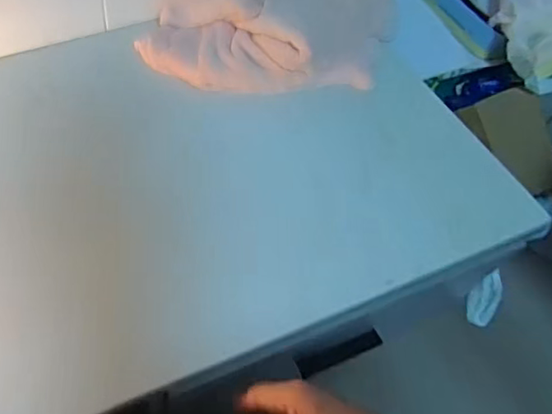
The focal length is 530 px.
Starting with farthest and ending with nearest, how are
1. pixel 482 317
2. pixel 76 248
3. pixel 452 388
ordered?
pixel 452 388
pixel 482 317
pixel 76 248

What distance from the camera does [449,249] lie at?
65.6 cm

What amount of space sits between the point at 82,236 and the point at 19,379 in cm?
16.1

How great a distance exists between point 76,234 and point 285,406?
283mm

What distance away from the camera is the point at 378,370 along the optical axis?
3.211ft

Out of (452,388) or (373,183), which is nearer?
(373,183)

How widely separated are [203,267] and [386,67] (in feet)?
1.290

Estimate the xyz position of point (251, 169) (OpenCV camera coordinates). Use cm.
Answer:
(-3.3, -5.0, 66.6)

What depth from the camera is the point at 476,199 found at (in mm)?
688

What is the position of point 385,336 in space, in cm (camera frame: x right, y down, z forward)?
(17.1, 20.6, 98.7)

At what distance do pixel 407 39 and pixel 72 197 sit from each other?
2.147ft

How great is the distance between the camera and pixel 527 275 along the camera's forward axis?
111.4cm

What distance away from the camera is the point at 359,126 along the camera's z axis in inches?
28.11

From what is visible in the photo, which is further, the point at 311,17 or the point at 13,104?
the point at 311,17

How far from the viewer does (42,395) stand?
496 mm

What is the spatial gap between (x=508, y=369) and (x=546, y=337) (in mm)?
99

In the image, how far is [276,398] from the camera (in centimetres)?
53.9

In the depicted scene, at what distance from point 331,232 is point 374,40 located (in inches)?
12.16

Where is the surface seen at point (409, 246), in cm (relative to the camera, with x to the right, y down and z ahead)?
(14.1, 3.8, 64.6)

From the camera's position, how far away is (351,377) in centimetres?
97.0

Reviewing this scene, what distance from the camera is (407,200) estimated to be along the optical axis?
0.668 metres

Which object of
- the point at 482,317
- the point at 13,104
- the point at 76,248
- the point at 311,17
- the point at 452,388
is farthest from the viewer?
the point at 452,388

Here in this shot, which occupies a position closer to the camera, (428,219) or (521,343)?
(428,219)
